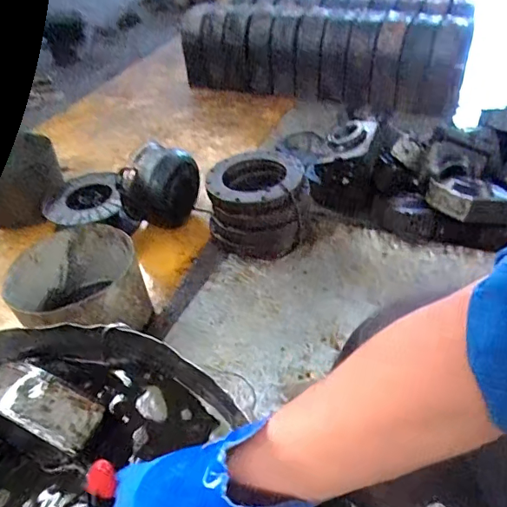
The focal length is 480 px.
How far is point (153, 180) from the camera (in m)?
1.309
